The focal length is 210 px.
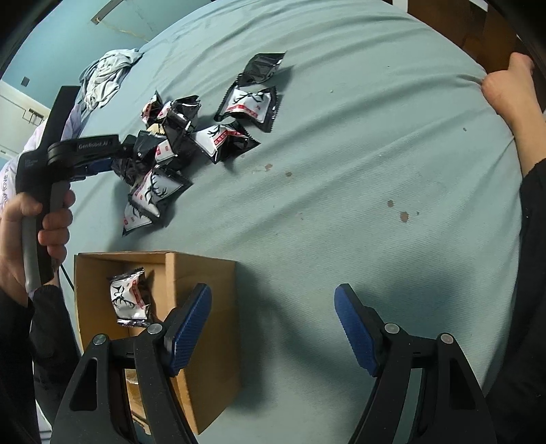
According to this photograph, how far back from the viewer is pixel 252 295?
17.7cm

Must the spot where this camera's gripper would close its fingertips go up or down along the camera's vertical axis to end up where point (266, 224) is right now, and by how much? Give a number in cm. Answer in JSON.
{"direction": "up", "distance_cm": 4.1}

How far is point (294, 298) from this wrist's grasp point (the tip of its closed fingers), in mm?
43

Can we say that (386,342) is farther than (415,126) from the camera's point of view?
No

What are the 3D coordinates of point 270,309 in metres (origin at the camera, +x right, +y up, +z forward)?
(-0.002, -0.067, 0.169)

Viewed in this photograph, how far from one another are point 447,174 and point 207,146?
227mm

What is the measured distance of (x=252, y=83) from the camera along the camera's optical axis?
0.216 m

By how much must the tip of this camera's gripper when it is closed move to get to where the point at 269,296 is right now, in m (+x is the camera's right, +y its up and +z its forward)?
(-0.004, -0.019, 0.042)

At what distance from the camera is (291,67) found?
20.7cm

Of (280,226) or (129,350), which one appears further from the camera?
(280,226)

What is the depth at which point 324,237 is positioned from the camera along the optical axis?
0.543 ft

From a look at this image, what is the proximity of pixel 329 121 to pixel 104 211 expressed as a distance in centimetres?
36.8

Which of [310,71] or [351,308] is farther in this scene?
[310,71]

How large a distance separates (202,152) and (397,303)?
0.243 meters

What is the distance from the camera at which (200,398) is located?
100 millimetres

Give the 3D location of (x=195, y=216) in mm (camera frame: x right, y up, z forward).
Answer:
(-79, 14, 207)

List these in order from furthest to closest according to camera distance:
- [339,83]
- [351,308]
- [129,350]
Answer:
1. [339,83]
2. [351,308]
3. [129,350]

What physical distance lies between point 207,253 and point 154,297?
0.083 m

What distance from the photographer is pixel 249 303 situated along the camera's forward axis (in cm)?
17.6

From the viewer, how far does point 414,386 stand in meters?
0.118

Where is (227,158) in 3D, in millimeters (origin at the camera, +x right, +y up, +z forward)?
(-47, 73, 207)

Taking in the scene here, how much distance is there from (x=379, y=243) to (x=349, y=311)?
3.07 inches

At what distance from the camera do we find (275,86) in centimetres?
20.5

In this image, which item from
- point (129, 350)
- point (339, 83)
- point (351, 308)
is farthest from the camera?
point (339, 83)

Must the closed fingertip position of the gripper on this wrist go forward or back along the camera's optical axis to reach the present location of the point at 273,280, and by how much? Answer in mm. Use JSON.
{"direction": "forward", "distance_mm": 44}

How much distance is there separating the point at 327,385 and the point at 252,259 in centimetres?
13.1

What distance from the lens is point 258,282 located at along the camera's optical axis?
177 millimetres
